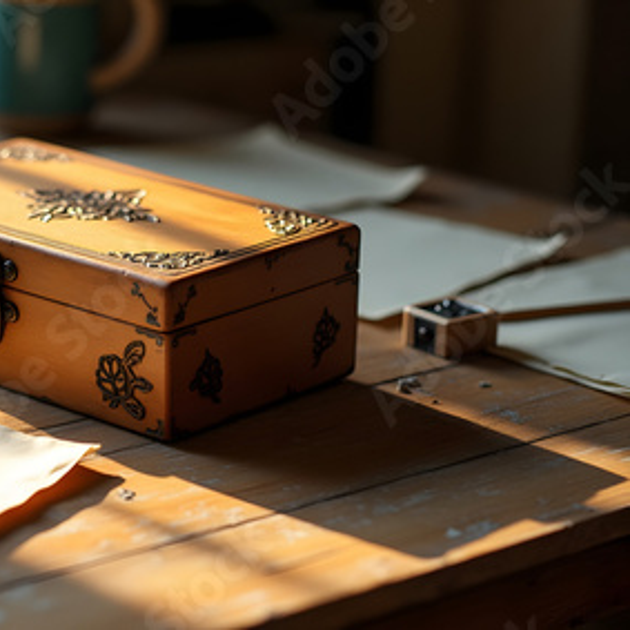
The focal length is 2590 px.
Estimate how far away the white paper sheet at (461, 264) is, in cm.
149.7
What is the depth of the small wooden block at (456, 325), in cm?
136.9
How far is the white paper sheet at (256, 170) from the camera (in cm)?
164.8
